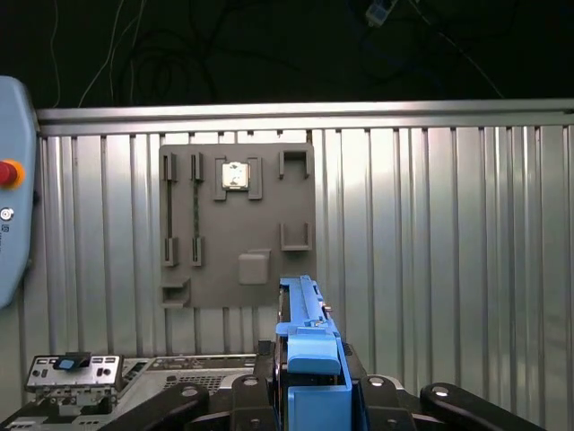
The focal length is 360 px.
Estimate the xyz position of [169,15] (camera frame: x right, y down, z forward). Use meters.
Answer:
(-0.428, -0.747, 1.283)

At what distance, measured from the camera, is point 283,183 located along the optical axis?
47.1 centimetres

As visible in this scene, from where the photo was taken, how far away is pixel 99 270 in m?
0.476

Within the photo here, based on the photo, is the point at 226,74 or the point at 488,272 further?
the point at 226,74

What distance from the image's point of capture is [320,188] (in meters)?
0.480

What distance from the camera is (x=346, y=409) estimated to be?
11.0cm

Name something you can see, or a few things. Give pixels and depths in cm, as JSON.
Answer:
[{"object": "grey fixture plate", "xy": [239, 225], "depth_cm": 47.1}]

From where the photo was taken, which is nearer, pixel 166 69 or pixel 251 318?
pixel 251 318

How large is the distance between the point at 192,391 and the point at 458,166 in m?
0.480

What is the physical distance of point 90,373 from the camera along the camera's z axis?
34.8 centimetres

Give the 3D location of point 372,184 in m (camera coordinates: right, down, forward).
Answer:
(0.116, -0.048, 0.481)

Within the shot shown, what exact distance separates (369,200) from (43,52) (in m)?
1.420

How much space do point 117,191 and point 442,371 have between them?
1.664ft

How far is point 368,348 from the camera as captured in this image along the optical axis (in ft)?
1.585

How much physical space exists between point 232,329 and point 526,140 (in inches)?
18.85

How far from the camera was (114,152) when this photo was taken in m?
0.474

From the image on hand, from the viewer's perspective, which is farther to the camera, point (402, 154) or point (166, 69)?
point (166, 69)

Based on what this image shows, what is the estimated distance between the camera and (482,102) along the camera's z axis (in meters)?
0.481
